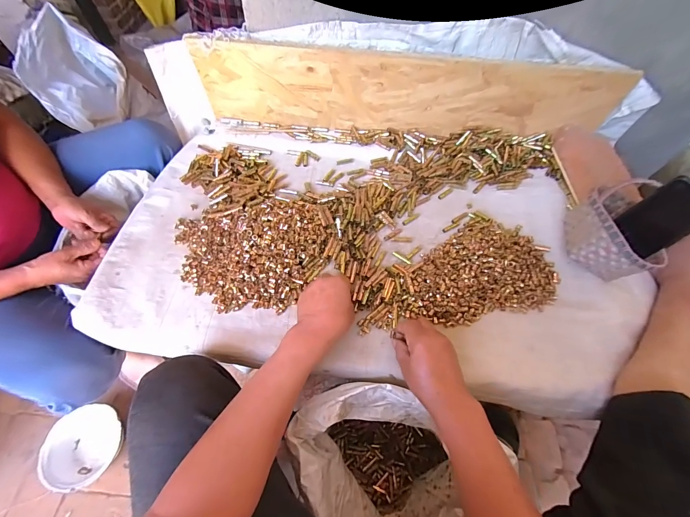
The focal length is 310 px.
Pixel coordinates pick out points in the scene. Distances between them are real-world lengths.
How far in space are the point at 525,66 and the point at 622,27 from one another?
171 mm

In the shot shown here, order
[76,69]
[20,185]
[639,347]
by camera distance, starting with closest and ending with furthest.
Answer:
1. [639,347]
2. [20,185]
3. [76,69]

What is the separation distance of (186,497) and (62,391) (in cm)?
35.8

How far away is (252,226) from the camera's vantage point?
0.591 m

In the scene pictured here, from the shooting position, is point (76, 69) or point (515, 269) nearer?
point (515, 269)

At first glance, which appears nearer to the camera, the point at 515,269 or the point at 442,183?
the point at 515,269

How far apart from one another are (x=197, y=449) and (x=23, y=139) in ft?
2.471

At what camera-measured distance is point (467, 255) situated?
56.2cm

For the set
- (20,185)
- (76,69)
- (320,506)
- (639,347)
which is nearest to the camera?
(320,506)

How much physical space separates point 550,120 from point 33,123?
75.02 inches

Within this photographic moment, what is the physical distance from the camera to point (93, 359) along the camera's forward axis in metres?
0.511

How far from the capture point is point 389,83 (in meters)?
0.659

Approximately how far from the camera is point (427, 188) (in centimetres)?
68.1

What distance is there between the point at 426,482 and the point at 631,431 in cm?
41.1

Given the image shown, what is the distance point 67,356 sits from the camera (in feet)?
1.647

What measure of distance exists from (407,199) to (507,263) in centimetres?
23.5

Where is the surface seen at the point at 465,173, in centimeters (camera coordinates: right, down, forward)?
(27.2, -19.3, 70.0)

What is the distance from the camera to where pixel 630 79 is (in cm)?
59.3

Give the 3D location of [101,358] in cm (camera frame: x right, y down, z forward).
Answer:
(-40.6, 16.7, 51.9)

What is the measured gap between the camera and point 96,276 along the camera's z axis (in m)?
0.553

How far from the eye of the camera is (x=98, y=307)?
518 millimetres

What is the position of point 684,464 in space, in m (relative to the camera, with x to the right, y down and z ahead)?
(0.362, 0.220, 0.331)

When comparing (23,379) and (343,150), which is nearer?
(23,379)
